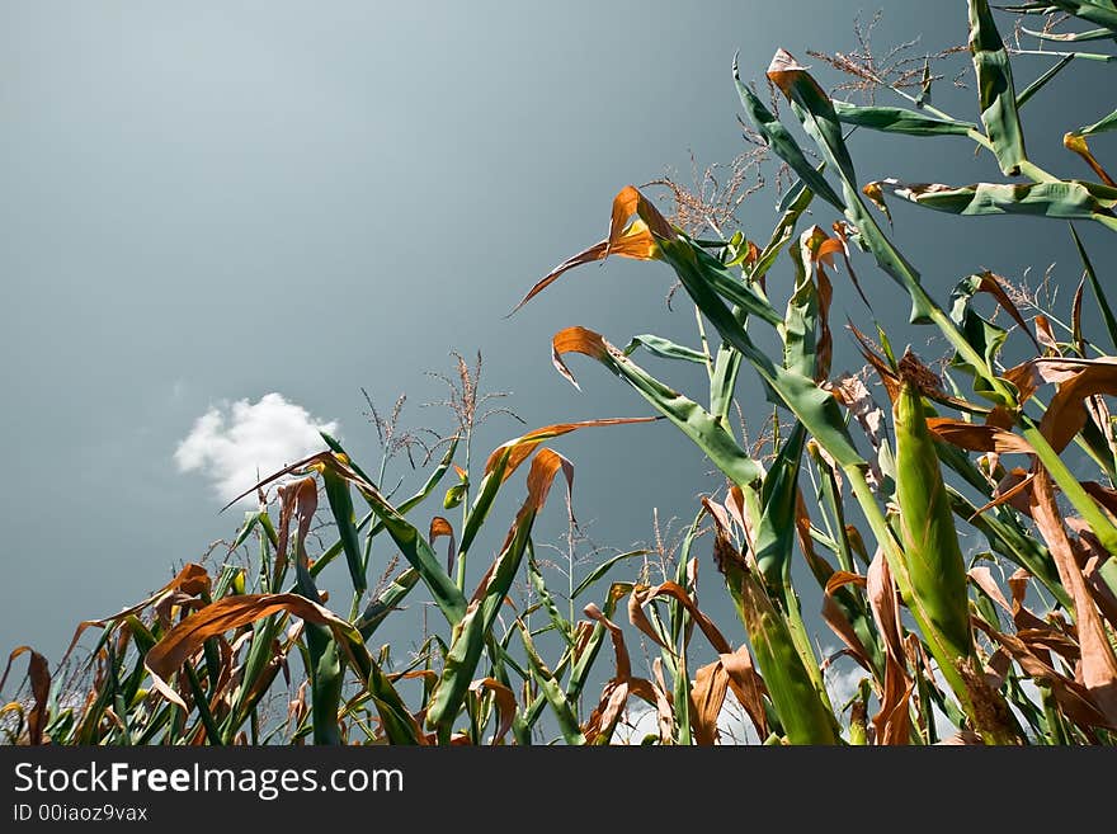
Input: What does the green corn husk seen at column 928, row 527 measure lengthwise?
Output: 22.9 cm
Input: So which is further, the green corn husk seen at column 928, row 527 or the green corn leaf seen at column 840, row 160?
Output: the green corn leaf
